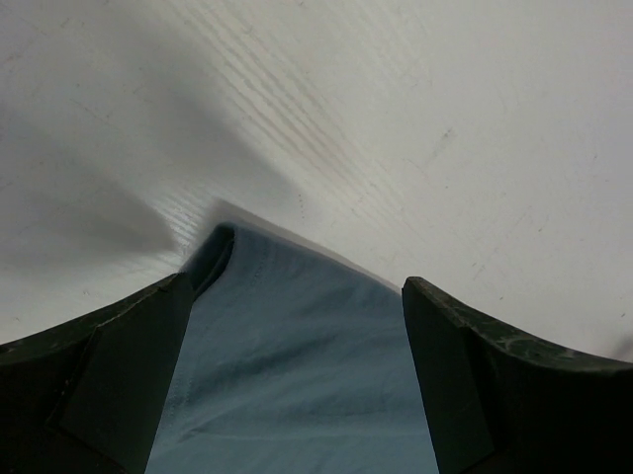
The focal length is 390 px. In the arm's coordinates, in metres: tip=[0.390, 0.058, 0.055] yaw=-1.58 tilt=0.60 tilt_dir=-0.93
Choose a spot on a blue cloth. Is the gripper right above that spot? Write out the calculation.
Blue cloth: at (295, 382)
Where the gripper would land: (263, 246)
Gap right in the picture ≈ 0.012 m
Gap up in the picture ≈ -0.097 m
Picture right, in the arm's axes = (cos(yaw), sin(yaw)) = (cos(-1.58), sin(-1.58)) = (-0.009, -1.000)
Picture up, in the arm's axes = (-sin(yaw), cos(yaw)) = (1.000, -0.009)
Move = gap right · picture right + gap up · picture up = 0.012 · (-0.009, -1.000) + (-0.097) · (1.000, -0.009) = (-0.097, -0.011) m
Target = tip + move = (0.390, 0.058) + (-0.097, -0.011) = (0.293, 0.047) m
Distance to move = √((-0.097)² + (-0.011)²) = 0.098 m
Lined up (within 0.02 m)? 0.098 ≥ 0.02, so no
